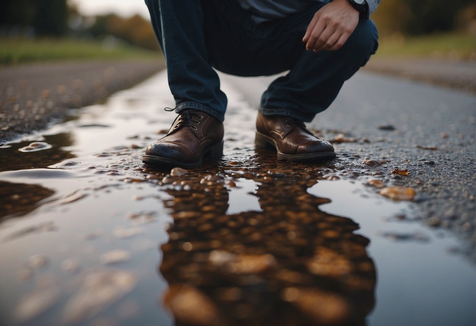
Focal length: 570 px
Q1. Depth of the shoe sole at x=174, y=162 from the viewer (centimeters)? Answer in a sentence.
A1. The depth of the shoe sole at x=174, y=162 is 142.4 cm.

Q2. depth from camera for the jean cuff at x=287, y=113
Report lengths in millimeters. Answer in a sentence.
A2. The jean cuff at x=287, y=113 is at a depth of 1622 mm.

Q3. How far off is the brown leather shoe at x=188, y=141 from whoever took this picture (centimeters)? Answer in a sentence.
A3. The estimated depth of the brown leather shoe at x=188, y=141 from the camera is 146.6 cm.

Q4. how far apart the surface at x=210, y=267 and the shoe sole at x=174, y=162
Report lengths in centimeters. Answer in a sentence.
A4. distance from the surface at x=210, y=267 to the shoe sole at x=174, y=162 is roughly 47.1 cm

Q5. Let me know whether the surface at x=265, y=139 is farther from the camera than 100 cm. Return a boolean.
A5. True

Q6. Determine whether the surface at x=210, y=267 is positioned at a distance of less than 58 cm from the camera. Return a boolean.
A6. False

